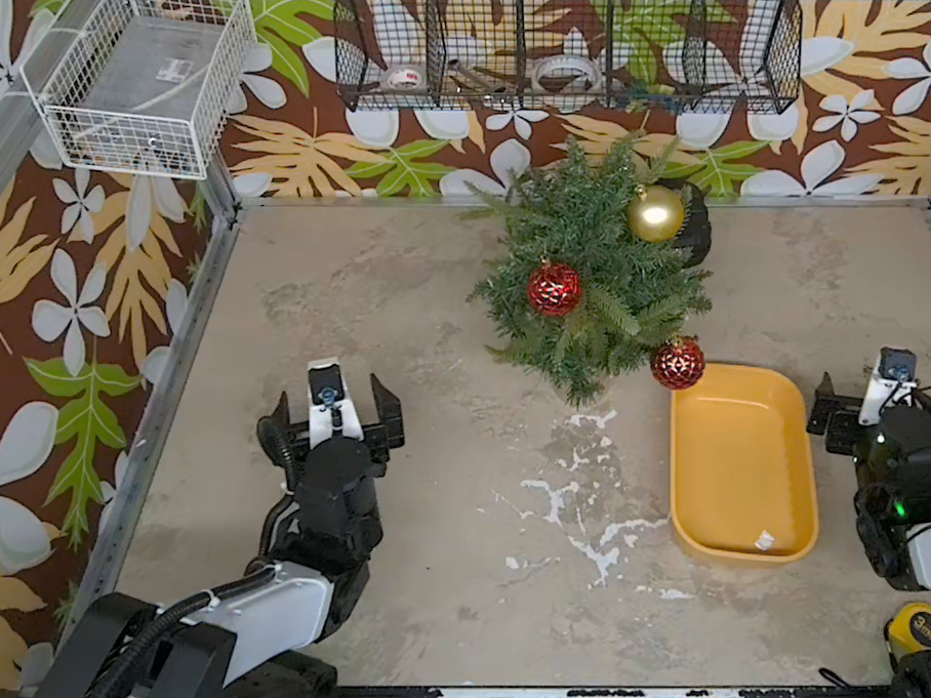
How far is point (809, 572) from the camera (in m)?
0.861
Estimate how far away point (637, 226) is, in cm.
75.0
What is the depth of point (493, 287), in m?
0.807
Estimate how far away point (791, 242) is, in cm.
118.6
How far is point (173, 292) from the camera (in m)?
1.122
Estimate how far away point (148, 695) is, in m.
0.473
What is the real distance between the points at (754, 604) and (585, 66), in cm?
68.8
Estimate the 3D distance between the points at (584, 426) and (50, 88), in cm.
71.0
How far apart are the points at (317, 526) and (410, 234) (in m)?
0.599
